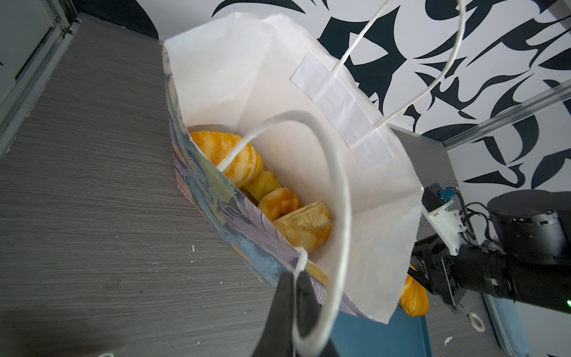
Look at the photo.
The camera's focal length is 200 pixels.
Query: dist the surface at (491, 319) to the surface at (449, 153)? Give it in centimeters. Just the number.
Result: 53
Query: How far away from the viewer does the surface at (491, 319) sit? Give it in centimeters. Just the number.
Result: 56
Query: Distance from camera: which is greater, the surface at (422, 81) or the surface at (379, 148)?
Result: surface at (422, 81)
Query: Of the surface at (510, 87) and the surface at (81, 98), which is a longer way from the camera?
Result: surface at (510, 87)
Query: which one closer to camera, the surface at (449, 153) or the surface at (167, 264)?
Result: surface at (167, 264)
